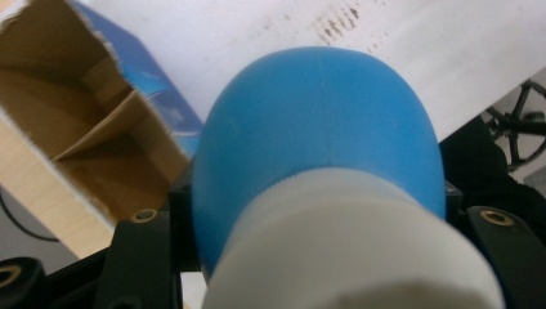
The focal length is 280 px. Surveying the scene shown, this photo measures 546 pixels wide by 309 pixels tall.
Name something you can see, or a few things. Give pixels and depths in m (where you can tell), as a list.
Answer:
- blue bottle [322, 143]
- blue box [90, 135]: 0.244 m

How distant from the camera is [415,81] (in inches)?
16.41

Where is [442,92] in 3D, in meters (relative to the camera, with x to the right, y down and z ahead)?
(0.258, -0.096, 0.423)

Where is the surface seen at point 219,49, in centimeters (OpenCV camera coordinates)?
(-7.4, -14.5, 38.5)

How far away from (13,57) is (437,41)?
51.3 cm

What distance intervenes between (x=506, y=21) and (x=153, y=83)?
1.637 ft

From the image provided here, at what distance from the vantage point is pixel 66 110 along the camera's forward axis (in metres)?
0.302

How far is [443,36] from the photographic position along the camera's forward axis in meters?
0.407

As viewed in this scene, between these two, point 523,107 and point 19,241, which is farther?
point 19,241

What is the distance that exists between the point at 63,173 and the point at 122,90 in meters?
0.177

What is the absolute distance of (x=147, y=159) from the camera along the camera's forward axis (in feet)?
1.298

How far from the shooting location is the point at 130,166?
1.123ft

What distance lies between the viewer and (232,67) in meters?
0.390

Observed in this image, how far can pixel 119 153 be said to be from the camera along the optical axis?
1.107 feet

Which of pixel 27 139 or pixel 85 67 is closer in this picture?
pixel 27 139

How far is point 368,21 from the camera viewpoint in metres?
0.394

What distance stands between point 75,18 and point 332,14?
30.7 centimetres
